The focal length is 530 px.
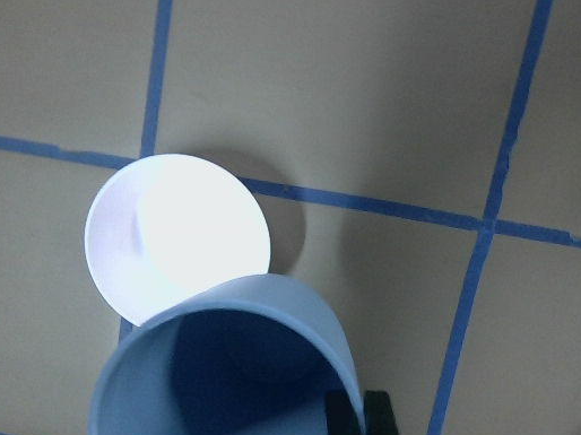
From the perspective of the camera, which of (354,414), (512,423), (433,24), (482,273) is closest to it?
(354,414)

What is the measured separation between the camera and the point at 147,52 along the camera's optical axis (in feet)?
1.134

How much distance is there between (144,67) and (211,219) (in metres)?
0.106

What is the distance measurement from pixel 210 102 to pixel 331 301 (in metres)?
0.153

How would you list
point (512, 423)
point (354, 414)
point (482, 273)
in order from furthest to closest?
point (512, 423) > point (482, 273) > point (354, 414)

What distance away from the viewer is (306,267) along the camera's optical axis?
1.160ft

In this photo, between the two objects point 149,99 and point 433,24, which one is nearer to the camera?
point 433,24

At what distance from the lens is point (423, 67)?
0.322m

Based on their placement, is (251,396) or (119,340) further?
(119,340)

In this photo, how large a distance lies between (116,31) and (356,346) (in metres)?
0.259

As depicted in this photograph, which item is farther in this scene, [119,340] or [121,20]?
[119,340]

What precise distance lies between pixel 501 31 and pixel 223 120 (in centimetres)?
17.9

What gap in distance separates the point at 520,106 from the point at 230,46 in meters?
0.184

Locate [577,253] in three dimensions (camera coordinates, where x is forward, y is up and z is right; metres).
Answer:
(0.329, -0.023, 0.184)

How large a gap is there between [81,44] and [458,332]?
1.014 ft

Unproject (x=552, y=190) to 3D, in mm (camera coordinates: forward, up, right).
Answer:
(324, 17, 165)

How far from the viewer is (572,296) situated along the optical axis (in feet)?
1.095

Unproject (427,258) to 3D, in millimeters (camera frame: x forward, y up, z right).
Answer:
(343, -27, 90)

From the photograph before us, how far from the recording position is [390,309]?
1.160ft

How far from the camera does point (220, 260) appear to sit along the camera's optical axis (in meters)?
0.356

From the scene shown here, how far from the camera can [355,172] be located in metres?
0.339

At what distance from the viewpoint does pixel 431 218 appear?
0.338 m

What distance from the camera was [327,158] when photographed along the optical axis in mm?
340
